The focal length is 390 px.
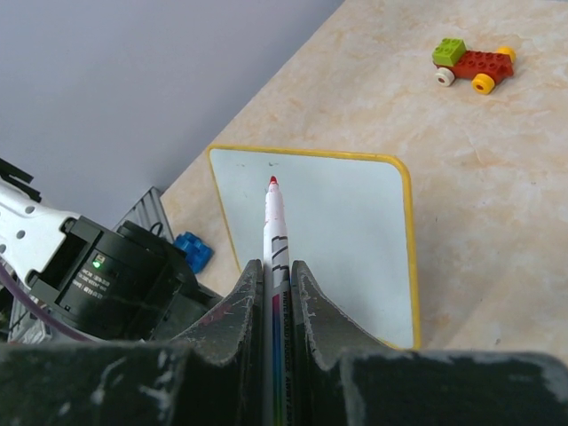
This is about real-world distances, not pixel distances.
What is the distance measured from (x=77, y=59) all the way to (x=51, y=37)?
55 millimetres

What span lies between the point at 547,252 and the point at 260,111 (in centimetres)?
63.1

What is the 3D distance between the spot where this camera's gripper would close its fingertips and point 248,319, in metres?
0.063

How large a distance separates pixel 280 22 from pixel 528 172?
0.686 metres

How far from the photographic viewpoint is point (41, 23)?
716mm

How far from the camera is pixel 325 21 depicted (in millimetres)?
885

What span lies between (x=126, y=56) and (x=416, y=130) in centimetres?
61.3

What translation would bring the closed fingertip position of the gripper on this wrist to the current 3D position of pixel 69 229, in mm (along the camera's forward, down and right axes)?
(144, -9, -162)

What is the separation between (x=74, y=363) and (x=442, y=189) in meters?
0.504

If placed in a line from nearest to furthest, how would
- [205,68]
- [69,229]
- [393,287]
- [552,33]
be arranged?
1. [69,229]
2. [393,287]
3. [552,33]
4. [205,68]

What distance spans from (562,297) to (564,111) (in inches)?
8.90

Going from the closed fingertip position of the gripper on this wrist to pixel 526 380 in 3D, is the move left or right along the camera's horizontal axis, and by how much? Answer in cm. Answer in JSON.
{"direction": "right", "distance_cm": 2.2}

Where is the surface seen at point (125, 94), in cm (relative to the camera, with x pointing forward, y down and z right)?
(84.3, -25.9, -34.6)

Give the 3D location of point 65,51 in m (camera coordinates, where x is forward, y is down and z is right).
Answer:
(0.756, -0.316, -0.429)

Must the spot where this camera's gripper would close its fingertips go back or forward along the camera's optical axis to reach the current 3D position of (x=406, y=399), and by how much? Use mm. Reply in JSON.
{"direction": "back", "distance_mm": 118}

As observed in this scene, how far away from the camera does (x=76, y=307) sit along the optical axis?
268 millimetres

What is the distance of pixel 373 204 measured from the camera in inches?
13.44

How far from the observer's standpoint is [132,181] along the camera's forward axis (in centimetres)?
95.6

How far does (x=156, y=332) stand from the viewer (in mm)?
275

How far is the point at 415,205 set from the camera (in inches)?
19.57

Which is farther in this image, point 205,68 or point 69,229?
point 205,68

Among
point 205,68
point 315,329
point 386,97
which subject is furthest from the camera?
point 205,68

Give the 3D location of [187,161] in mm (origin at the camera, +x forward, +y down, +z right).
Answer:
(990, -131, -246)

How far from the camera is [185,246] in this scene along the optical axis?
2.301 feet

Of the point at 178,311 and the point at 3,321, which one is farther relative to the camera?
the point at 3,321

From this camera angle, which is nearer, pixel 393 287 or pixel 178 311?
pixel 178 311

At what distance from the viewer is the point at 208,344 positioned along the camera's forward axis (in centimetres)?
6.9
